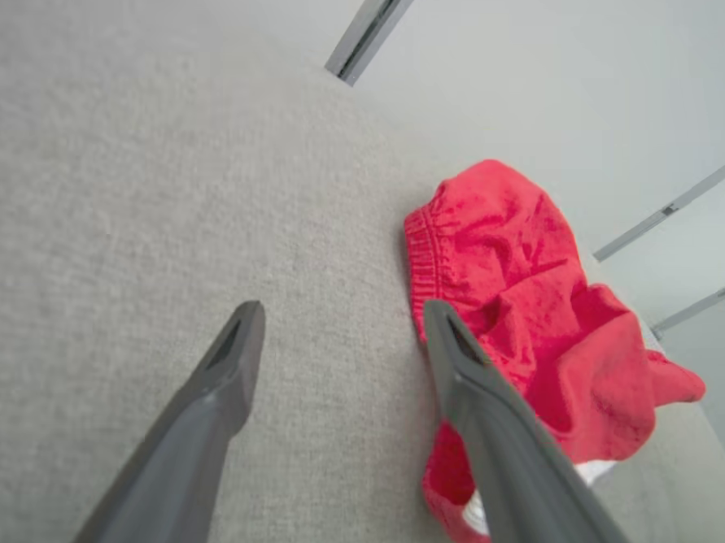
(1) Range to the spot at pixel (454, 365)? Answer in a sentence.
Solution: The distance from the camera to the spot at pixel (454, 365) comes out to 3.2 inches.
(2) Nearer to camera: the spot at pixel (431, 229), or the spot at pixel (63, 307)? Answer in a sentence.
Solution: Comparing the spot at pixel (431, 229) with the spot at pixel (63, 307), the nearer to the camera is the spot at pixel (63, 307).
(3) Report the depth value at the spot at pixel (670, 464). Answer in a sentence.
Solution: Seen from the camera, the spot at pixel (670, 464) lies at a depth of 13.9 inches.
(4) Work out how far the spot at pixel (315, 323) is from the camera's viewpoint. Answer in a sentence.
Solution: Measured from the camera, the spot at pixel (315, 323) is 6.8 inches away.
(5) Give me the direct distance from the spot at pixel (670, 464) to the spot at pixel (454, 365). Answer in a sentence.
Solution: Taking depth into account, the spot at pixel (670, 464) and the spot at pixel (454, 365) are 16.1 inches apart.
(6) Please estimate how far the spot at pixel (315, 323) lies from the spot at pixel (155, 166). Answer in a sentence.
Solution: The spot at pixel (315, 323) and the spot at pixel (155, 166) sit about 3.7 inches from each other.
